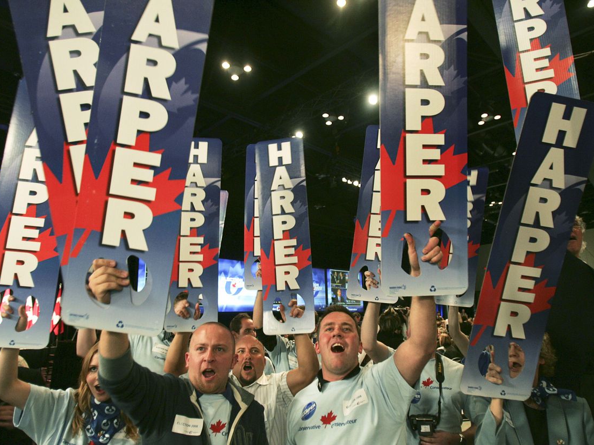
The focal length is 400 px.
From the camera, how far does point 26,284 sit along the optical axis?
74.7 inches

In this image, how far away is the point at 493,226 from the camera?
17403mm

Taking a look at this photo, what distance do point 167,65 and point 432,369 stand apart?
2566 mm

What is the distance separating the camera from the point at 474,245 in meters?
2.81

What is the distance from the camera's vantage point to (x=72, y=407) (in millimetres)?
2079

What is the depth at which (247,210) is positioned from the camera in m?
3.83

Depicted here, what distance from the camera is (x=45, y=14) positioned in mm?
1473

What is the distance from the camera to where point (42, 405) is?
197 centimetres

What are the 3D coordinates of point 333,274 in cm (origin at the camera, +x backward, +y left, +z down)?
(-1485, -134, 194)

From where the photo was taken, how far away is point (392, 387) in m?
1.83

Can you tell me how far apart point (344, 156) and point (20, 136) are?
29.8ft

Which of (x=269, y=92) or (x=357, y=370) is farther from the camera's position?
(x=269, y=92)

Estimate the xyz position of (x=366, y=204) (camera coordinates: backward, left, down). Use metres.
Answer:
(-2.83, -0.49, -0.13)

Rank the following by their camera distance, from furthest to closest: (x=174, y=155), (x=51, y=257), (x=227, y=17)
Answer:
(x=227, y=17) → (x=51, y=257) → (x=174, y=155)

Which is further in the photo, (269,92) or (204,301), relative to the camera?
(269,92)

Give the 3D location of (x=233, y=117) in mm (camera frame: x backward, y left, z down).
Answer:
(-8347, 1337, -2206)

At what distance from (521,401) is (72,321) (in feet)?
6.37

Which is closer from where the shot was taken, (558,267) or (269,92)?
(558,267)

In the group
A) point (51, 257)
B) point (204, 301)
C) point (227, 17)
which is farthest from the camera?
point (227, 17)

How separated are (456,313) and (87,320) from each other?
2426mm

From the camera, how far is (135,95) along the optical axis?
4.28 ft

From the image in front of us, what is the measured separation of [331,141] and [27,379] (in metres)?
8.03

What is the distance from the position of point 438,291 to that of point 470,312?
18942 mm
